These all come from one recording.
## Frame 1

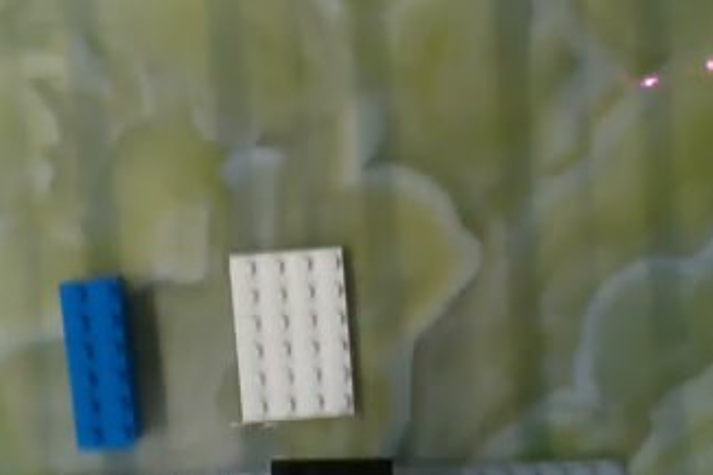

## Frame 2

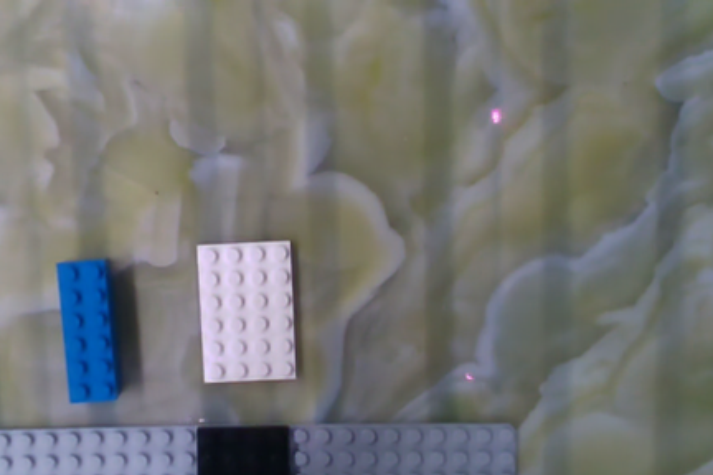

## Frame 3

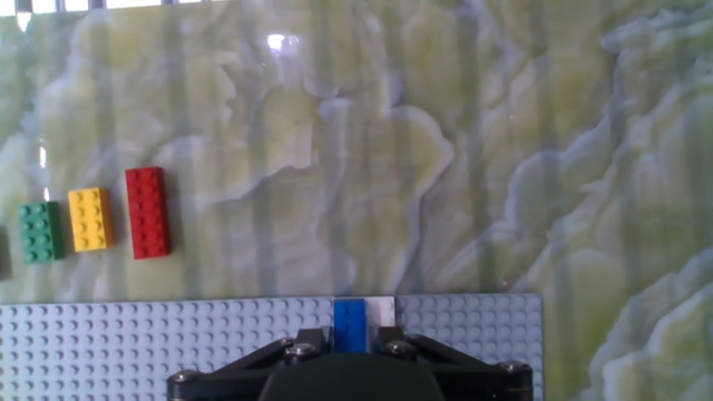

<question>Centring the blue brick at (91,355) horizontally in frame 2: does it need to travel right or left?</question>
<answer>right</answer>
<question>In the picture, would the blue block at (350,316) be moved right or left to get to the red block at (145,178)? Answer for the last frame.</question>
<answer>left</answer>
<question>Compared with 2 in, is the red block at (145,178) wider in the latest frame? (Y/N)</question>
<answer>N</answer>
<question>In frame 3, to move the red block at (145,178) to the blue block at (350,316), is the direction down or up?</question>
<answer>down</answer>
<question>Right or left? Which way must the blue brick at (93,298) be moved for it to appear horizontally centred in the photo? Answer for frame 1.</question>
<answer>right</answer>
